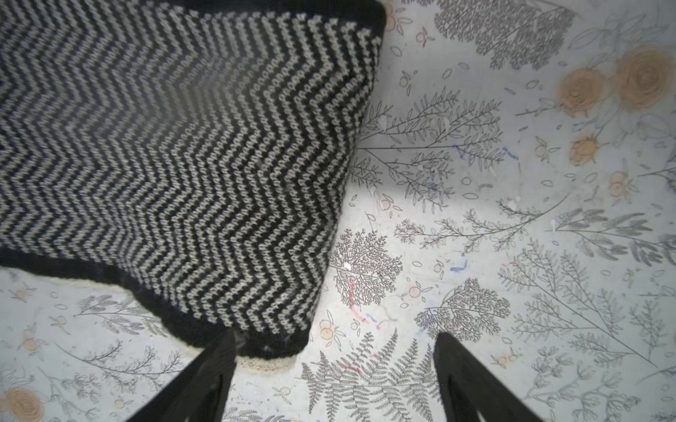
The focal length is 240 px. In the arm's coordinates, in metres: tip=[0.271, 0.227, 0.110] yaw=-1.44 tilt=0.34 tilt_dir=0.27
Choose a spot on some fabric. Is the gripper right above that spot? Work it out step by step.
Fabric: at (179, 119)
Where the gripper would land: (342, 260)
Error right in the picture ≈ -0.124 m
Error up in the picture ≈ 0.102 m
Picture right, in the arm's axes = (cos(yaw), sin(yaw)) = (cos(-1.44), sin(-1.44)) = (0.130, -0.991)
Picture up, in the arm's axes = (-sin(yaw), cos(yaw)) = (0.991, 0.130)
Move = error right × picture right + error up × picture up = -0.124 × (0.130, -0.991) + 0.102 × (0.991, 0.130) = (0.085, 0.136) m
New position = tip + move = (0.271, 0.227) + (0.085, 0.136) = (0.356, 0.363) m
Distance to move = √(0.085² + 0.136²) = 0.160 m
Lined up (within 0.02 m)? 0.160 ≥ 0.02, so no
